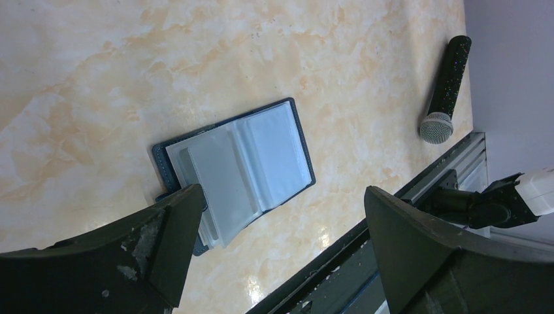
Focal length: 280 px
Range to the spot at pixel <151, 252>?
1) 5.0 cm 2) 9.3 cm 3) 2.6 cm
2

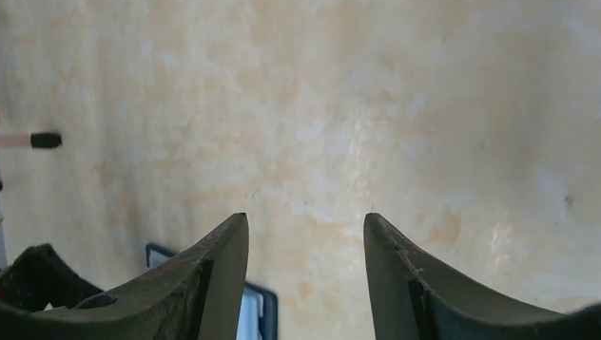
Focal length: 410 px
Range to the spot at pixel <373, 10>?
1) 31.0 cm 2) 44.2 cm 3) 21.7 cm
3

